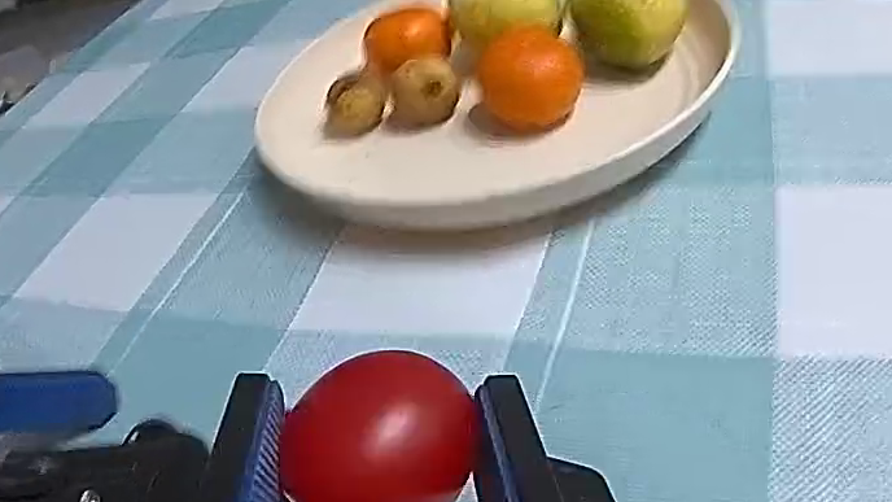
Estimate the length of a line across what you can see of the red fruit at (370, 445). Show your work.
Real size ≈ 2.7 cm
Endpoints: (296, 404), (458, 494)
Apparent size = √((458 − 296)² + (494 − 404)²) = 185 px
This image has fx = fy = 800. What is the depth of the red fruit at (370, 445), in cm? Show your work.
Depth = focal length × real size ÷ apparent size = 800 × 2.7 ÷ 185 = 11.7 cm
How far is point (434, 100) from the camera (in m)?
0.31
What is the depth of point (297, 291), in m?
0.27
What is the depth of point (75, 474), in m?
0.17
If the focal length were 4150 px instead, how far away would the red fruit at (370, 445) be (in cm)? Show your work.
Depth = focal length × real size ÷ apparent size = 4150 × 2.7 ÷ 185 = 60.6 cm
